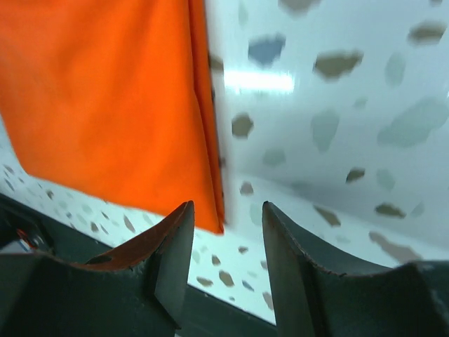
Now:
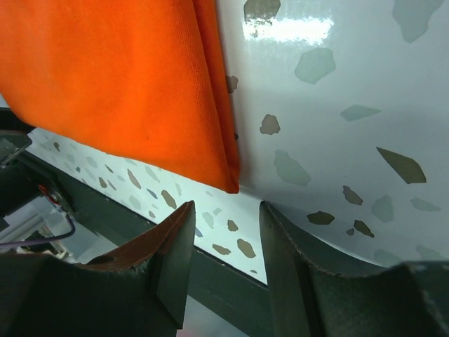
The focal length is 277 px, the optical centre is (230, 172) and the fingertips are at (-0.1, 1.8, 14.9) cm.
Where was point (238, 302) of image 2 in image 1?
[217, 330]
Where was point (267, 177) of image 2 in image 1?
[245, 222]
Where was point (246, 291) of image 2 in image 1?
[225, 318]
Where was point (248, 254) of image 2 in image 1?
[227, 284]
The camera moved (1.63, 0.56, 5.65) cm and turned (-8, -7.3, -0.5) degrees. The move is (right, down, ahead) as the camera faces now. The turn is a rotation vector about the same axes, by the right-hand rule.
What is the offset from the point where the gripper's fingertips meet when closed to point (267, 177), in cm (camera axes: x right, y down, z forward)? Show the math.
Same point in image 1: (245, 222)
Lens distortion: small, but the shift is too small to rely on once the turn is undone
Depth ≈ 13.5 cm
Right of the camera = (x - centre x) * depth / focal length = (267 - 230) * 13.5 / 277 = 1.8 cm
Down from the camera = (y - centre y) * depth / focal length = (177 - 172) * 13.5 / 277 = 0.2 cm
Offset = (right, down, depth) - fingertips = (1.8, 0.2, 13.5) - (-0.1, 1.8, 14.9) = (1.9, -1.6, -1.4) cm
Between the fingers? no
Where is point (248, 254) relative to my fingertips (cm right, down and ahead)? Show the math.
Same point in image 1: (227, 284)
Lens distortion: small, but the shift is too small to rely on once the turn is undone
Depth ≈ 19.4 cm
Right of the camera = (x - centre x) * depth / focal length = (248 - 230) * 19.4 / 277 = 1.3 cm
Down from the camera = (y - centre y) * depth / focal length = (254 - 172) * 19.4 / 277 = 5.7 cm
Offset = (right, down, depth) - fingertips = (1.3, 5.7, 19.4) - (-0.1, 1.8, 14.9) = (1.4, 3.9, 4.5) cm
Between the fingers? no
